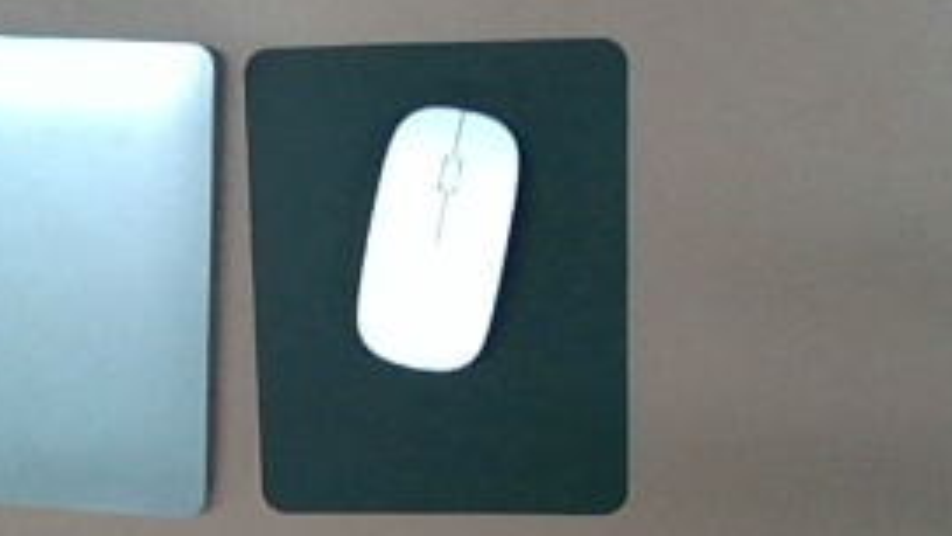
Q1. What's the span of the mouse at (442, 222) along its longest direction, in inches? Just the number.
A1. 4.5

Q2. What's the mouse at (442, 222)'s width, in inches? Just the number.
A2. 2.3

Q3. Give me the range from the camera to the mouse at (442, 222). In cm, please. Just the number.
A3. 57.2

